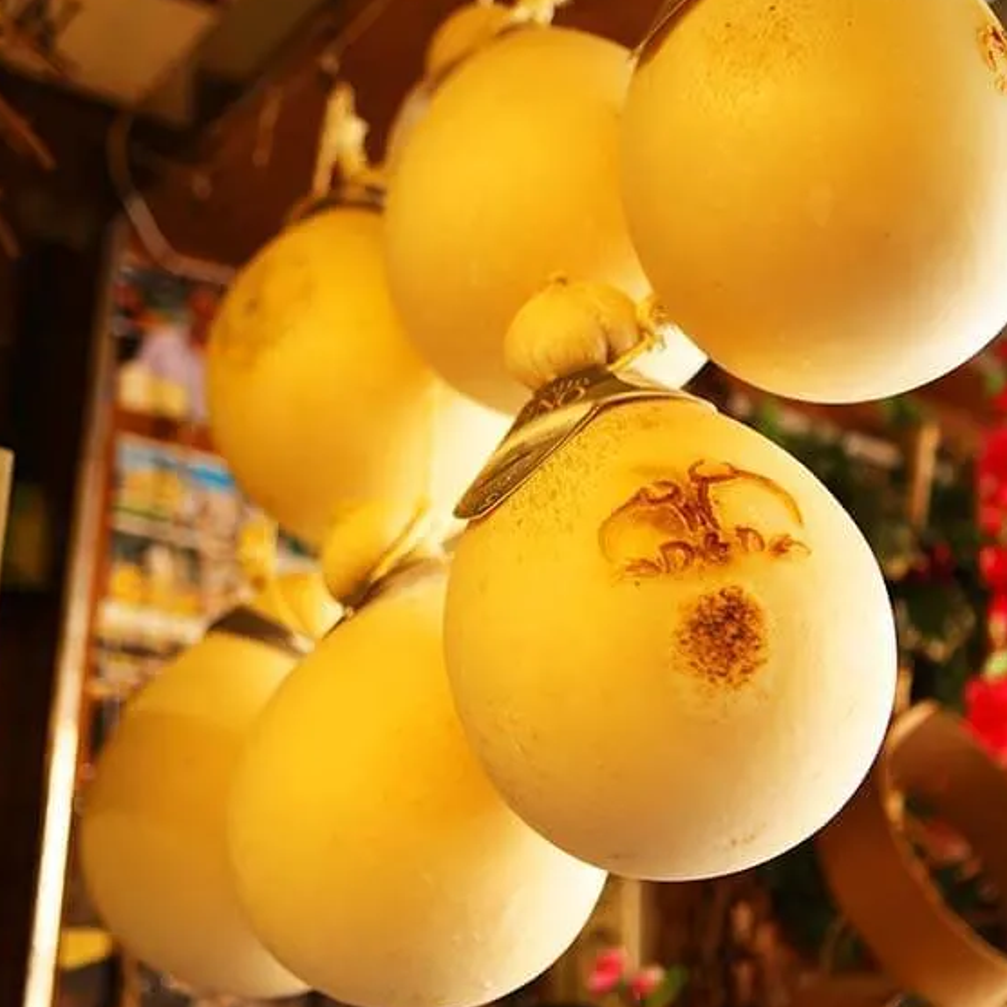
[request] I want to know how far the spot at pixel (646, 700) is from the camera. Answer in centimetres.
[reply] 85.8 cm from the camera.
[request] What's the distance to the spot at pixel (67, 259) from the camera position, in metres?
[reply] Its depth is about 1.463 m.
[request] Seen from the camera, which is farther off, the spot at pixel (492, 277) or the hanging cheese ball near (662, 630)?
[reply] The spot at pixel (492, 277), by depth.
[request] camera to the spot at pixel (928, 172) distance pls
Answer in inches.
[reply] Close to 34.8 in.
